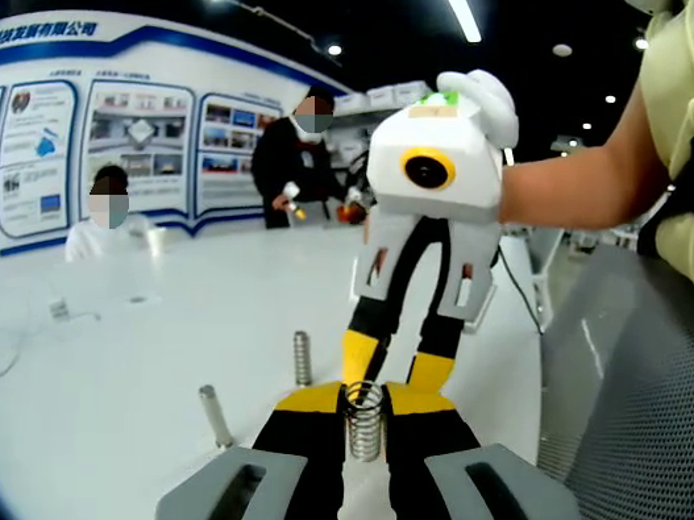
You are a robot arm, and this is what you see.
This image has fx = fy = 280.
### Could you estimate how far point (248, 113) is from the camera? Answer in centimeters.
I'd estimate 227.8 centimeters.

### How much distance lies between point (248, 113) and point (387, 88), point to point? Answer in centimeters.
Estimated: 136.7 centimeters.

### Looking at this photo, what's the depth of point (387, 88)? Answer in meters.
Estimated at 2.334 meters.

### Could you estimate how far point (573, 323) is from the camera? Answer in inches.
That's 10.7 inches.

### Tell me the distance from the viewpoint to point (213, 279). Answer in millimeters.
The depth is 554 millimeters.

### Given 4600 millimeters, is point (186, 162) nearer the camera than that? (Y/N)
Y

